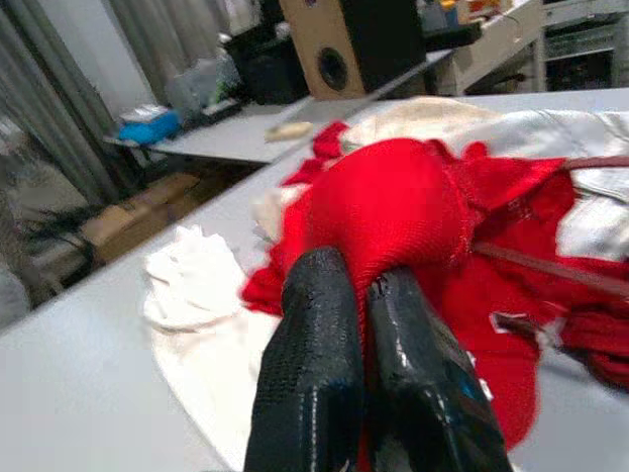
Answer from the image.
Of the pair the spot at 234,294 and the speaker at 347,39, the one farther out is the speaker at 347,39.
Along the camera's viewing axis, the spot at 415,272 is 8.3 cm out.
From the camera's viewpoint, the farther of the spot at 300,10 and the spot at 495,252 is the spot at 300,10.
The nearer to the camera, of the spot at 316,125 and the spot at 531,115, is the spot at 531,115.
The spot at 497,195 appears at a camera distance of 25.4 cm.
